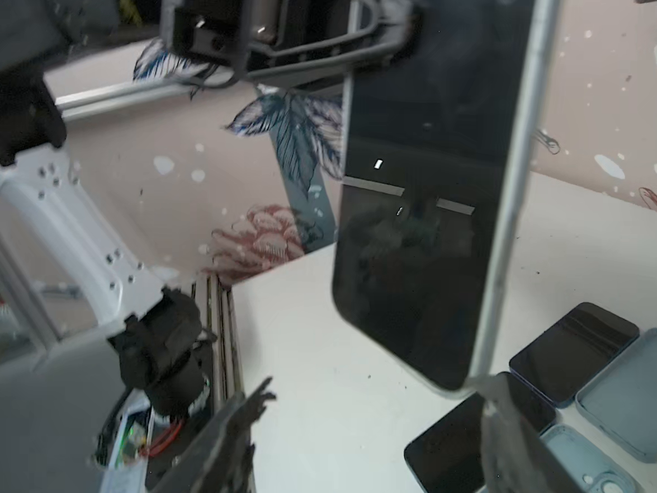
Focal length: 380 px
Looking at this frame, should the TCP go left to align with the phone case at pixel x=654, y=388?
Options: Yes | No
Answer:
No
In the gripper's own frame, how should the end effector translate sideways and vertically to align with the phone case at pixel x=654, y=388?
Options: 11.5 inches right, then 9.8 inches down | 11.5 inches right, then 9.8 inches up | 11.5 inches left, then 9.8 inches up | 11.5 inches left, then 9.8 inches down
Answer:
11.5 inches right, then 9.8 inches down
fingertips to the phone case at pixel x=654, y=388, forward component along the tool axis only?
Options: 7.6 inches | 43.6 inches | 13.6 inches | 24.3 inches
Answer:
7.6 inches
